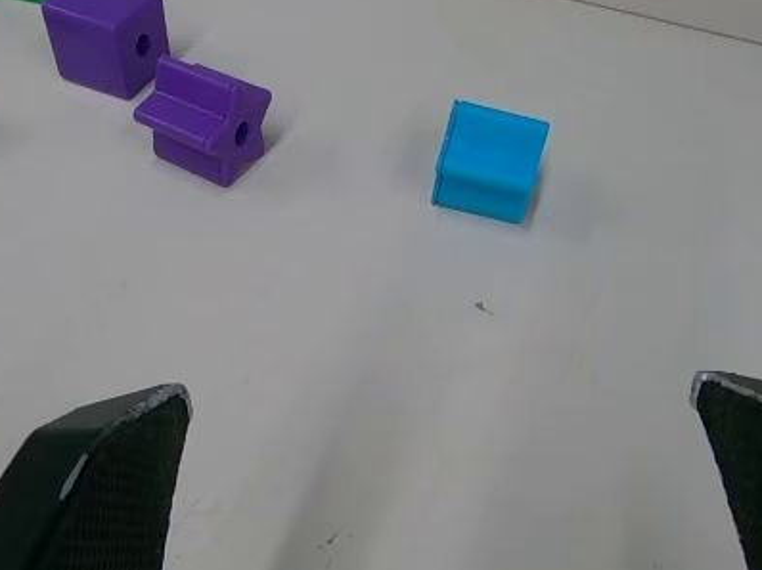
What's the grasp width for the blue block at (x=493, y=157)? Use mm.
29 mm or so.
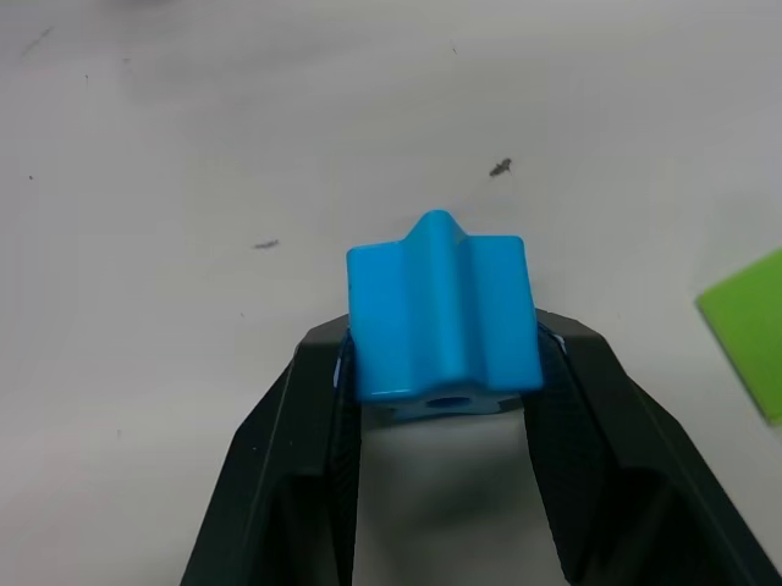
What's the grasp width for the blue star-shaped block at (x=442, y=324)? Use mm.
31 mm or so.
